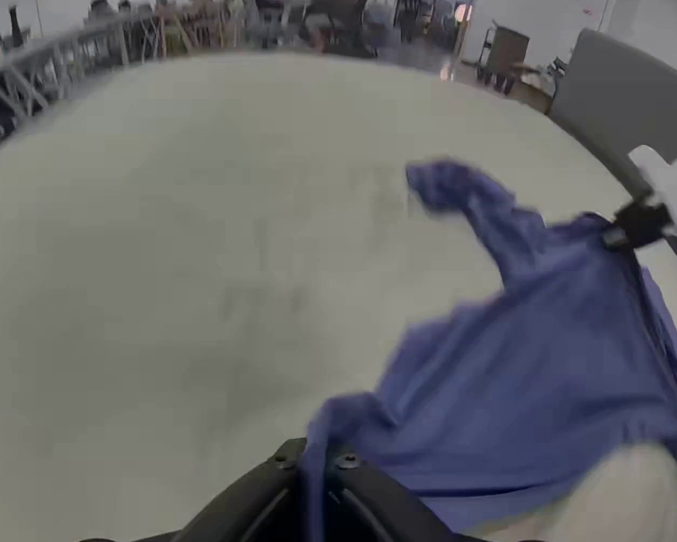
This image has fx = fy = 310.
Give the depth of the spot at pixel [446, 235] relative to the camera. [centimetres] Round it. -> The camera is 34 cm from the spot at pixel [446, 235].
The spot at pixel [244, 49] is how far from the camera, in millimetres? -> 2668 mm, roughly.
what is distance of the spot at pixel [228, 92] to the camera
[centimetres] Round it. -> Estimated at 61 cm.
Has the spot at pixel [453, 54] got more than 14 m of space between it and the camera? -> No
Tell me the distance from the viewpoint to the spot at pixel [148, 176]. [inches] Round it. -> It's 14 in away.
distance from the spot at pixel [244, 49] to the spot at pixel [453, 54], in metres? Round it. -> It comes to 5.46 m.
